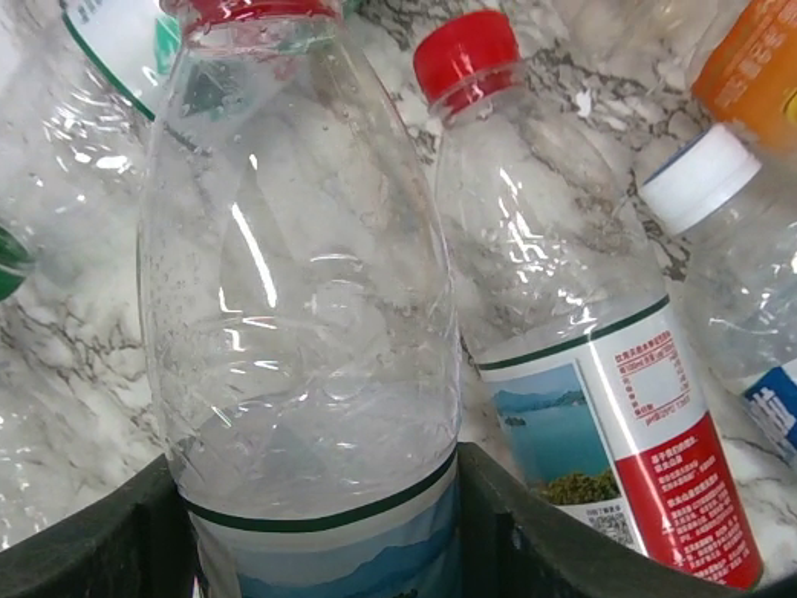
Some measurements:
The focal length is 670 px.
The distance from the camera to the white cap @ (712, 169) comes out to 0.190 meters.
The white cap @ (712, 169) measures 0.020 meters across.
